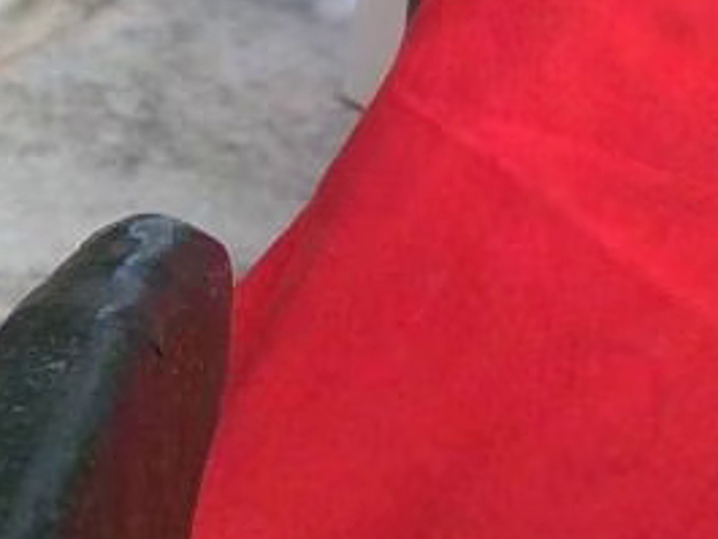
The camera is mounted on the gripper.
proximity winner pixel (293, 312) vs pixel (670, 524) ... pixel (670, 524)
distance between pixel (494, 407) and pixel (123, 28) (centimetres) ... 70.0
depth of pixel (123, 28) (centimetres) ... 89.3
